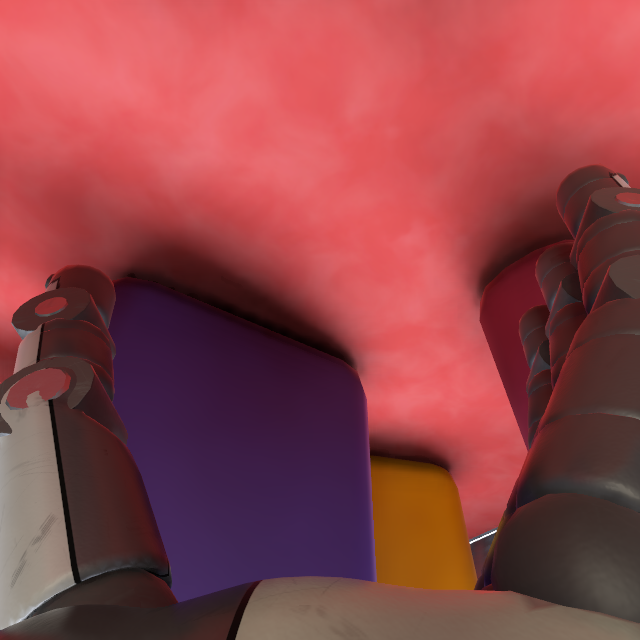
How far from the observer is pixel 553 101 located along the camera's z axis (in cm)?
22.0

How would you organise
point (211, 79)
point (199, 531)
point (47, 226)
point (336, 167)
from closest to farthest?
1. point (199, 531)
2. point (211, 79)
3. point (336, 167)
4. point (47, 226)

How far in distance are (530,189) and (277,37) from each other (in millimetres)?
162

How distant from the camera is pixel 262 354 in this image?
292mm

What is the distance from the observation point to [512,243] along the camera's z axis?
0.901 feet

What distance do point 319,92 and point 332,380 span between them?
184 mm

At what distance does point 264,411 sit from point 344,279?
0.105 m

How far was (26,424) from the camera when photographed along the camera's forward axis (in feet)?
0.263

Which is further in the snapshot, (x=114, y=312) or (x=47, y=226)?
(x=47, y=226)

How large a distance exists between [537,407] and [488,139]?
6.88 inches

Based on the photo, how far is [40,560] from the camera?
0.198 feet

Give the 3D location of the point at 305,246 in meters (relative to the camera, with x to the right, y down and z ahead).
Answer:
(-0.010, -0.048, 0.282)

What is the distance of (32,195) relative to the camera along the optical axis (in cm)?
26.6

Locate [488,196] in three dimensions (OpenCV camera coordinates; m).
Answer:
(0.100, -0.073, 0.255)

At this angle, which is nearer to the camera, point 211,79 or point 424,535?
point 211,79

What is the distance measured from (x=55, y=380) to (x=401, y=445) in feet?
1.254

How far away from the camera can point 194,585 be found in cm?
18.2

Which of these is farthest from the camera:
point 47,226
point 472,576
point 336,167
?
point 472,576

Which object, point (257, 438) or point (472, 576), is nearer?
point (257, 438)

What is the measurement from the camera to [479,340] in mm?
331

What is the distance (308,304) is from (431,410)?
6.40 inches

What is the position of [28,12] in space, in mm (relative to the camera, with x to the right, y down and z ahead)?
(-139, -147, 204)

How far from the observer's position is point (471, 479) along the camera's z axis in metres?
0.464
